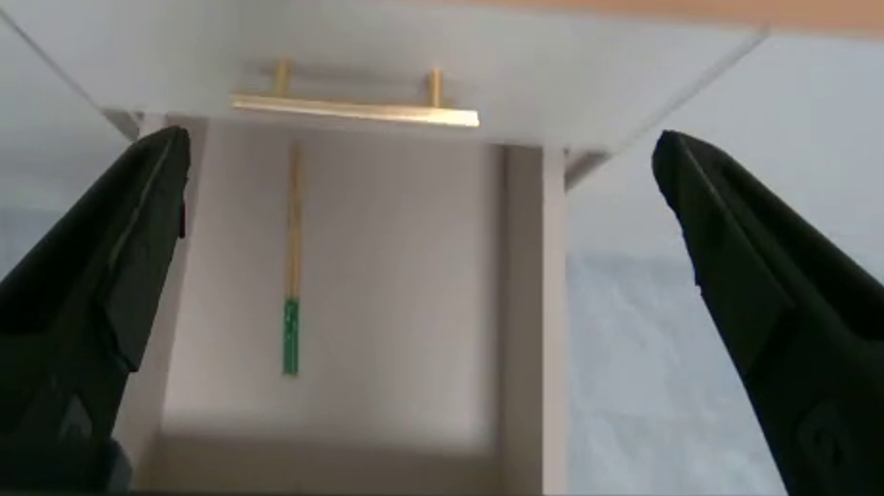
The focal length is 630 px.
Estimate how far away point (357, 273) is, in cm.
63.6
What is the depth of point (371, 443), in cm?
59.1
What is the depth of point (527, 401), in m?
0.530
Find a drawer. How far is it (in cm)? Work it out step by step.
Pixel: (163, 42)
Edge pixels: (25, 32), (687, 90)
Size in pixels = √((687 - 25)² + (90 - 32)²) = 665 px
Physical size ≈ 42.2 cm
Distance from the camera = focal length · physical size / size in pixels = 630 · 42.2 / 665 = 40.0 cm
